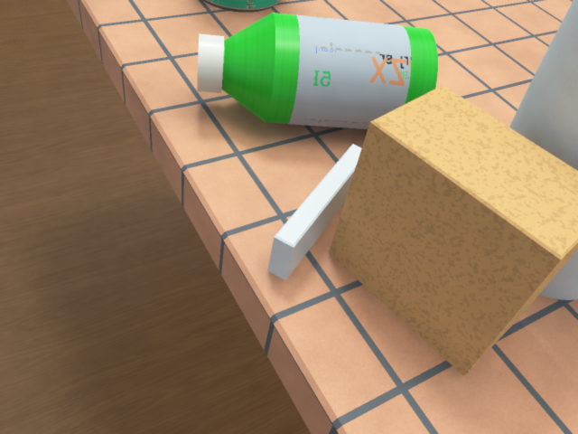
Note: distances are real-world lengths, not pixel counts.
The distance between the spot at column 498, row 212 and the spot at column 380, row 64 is 13.2 centimeters.
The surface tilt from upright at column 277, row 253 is 0°.
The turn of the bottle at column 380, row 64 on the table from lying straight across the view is 5°.
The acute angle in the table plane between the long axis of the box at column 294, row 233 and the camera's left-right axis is 60°.
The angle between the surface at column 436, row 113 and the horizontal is 0°.
